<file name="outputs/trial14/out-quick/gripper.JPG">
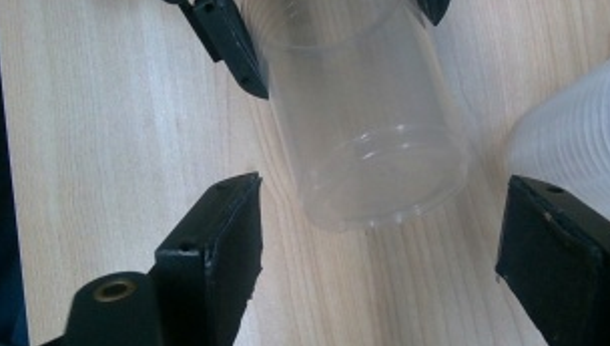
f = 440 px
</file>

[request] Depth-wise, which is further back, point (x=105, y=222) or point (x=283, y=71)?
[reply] Point (x=105, y=222).
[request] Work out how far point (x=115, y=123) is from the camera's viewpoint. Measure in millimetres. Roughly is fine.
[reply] 250mm.
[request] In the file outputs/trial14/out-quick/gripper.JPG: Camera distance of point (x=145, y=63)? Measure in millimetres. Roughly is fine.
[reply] 254mm.
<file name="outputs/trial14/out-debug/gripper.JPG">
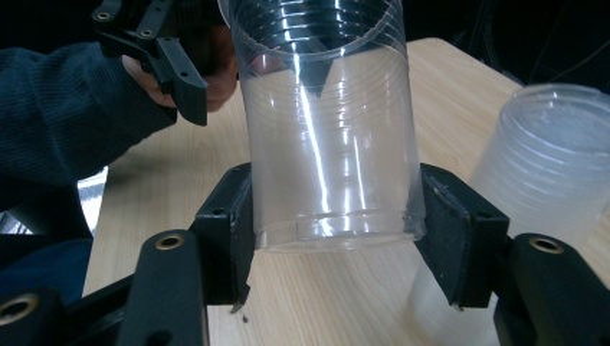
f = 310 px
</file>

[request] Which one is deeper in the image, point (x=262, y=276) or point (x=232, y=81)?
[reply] Point (x=262, y=276).
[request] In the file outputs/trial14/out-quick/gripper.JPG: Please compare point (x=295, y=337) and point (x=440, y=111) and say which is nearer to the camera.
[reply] Point (x=440, y=111).
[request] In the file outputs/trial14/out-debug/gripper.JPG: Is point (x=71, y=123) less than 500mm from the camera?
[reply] Yes.
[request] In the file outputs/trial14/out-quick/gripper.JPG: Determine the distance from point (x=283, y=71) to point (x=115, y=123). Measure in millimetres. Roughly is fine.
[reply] 152mm.
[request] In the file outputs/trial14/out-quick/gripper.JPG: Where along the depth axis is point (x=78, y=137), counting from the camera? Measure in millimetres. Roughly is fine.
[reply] 250mm.
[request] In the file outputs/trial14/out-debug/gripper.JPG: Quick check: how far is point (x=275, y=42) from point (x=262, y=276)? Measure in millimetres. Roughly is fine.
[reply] 240mm.
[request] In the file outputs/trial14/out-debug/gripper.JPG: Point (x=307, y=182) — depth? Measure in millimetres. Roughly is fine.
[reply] 78mm.
